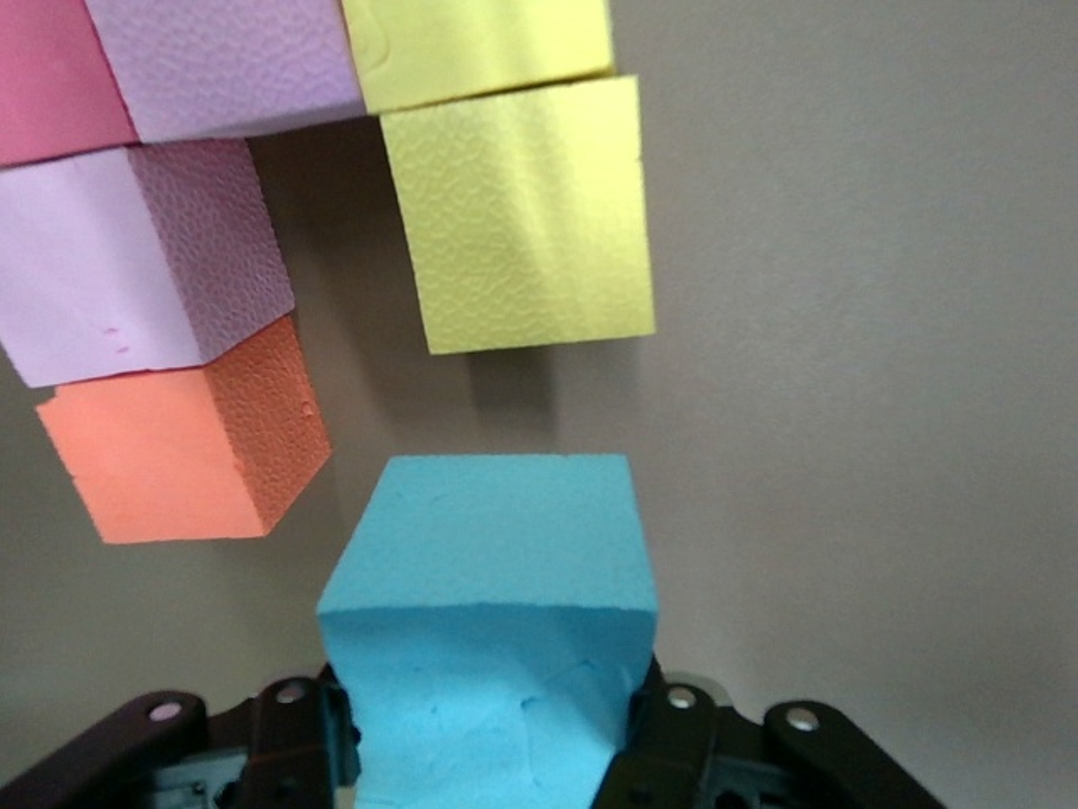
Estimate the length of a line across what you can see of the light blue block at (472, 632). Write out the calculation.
Actual size ~ 6.1 cm
Endpoints: (322, 632), (654, 632)
Size in pixels = 654 - 322 = 332 px
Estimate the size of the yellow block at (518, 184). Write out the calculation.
Actual size ~ 5.9 cm
Endpoints: (508, 95), (536, 344)
Size in pixels = sqrt((536 - 508)**2 + (344 - 95)**2) = 251 px
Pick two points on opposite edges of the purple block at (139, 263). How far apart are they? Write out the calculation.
Actual size ~ 6.0 cm
Endpoints: (124, 149), (153, 368)
Size in pixels = sqrt((153 - 124)**2 + (368 - 149)**2) = 221 px
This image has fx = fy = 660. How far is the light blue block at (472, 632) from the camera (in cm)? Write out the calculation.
Depth = focal length * actual size / size in pixels = 660 * 6.1 / 332 = 12.1 cm
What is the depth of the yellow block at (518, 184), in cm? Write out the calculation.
Depth = focal length * actual size / size in pixels = 660 * 5.9 / 251 = 15.5 cm
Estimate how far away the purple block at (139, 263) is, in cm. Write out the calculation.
Depth = focal length * actual size / size in pixels = 660 * 6.0 / 221 = 17.9 cm
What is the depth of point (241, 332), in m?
0.206
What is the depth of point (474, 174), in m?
0.153
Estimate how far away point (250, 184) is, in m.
0.216
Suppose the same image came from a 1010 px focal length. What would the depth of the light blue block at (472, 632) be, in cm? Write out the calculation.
Depth = focal length * actual size / size in pixels = 1010 * 6.1 / 332 = 18.6 cm
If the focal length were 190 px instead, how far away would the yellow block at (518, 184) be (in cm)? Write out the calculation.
Depth = focal length * actual size / size in pixels = 190 * 5.9 / 251 = 4.5 cm
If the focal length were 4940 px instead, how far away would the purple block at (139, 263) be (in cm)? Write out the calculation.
Depth = focal length * actual size / size in pixels = 4940 * 6.0 / 221 = 134.1 cm
